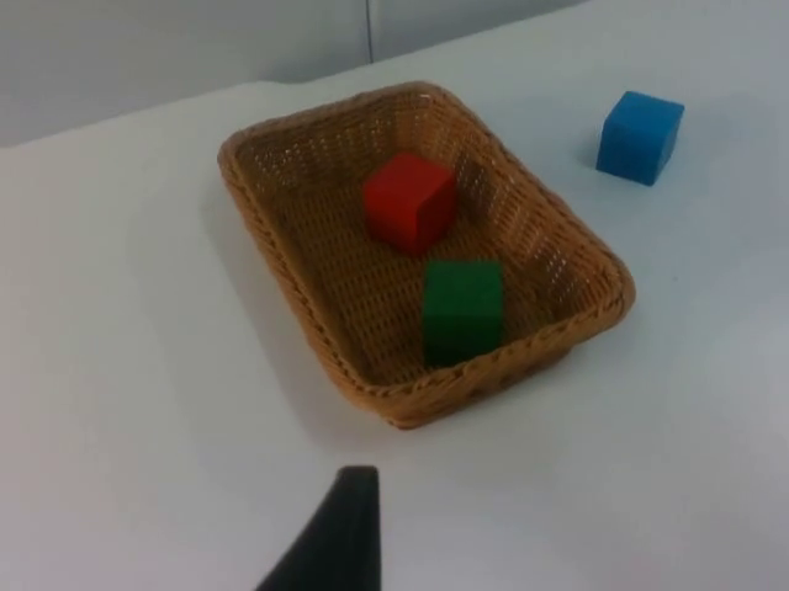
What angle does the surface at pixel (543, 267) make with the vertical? About 18°
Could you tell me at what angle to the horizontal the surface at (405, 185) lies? About 3°
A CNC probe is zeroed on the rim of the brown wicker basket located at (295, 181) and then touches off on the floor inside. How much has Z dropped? About 6 centimeters
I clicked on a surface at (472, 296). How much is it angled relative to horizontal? About 2°
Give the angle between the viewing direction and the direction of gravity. About 43°
